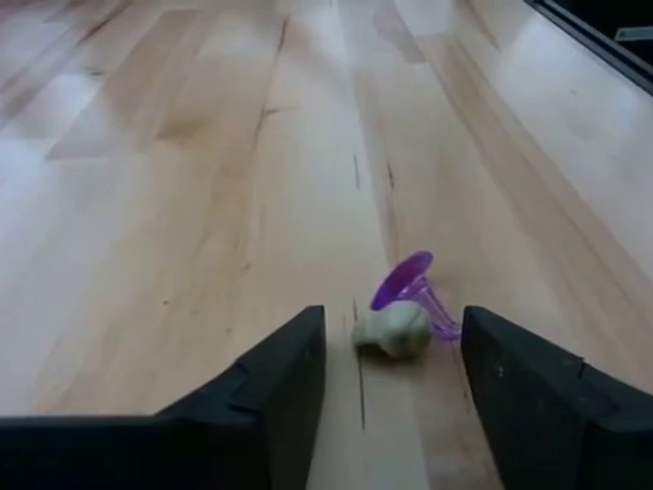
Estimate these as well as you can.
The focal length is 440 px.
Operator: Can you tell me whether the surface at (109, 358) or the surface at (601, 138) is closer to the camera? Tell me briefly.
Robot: Looks like the surface at (109, 358).
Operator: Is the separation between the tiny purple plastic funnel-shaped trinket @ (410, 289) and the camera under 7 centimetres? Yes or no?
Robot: No
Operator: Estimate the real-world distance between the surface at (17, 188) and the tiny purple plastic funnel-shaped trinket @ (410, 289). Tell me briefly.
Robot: roughly 15.5 centimetres
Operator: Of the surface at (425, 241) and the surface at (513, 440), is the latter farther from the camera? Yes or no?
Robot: No
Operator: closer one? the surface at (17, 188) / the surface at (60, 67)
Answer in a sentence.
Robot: I'd say the surface at (17, 188).
